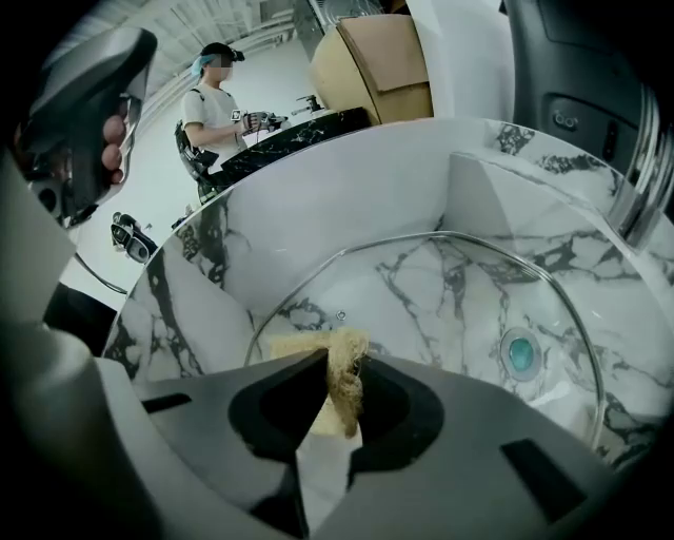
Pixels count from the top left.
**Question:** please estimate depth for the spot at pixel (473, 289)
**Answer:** The camera is separated from the spot at pixel (473, 289) by 162 mm.

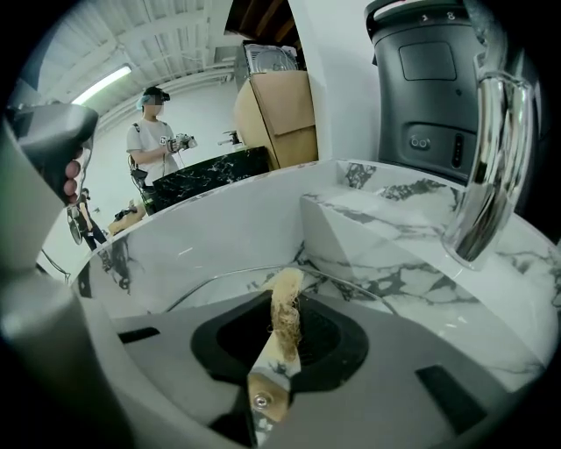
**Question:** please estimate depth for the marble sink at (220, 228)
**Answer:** The camera is separated from the marble sink at (220, 228) by 159 mm.

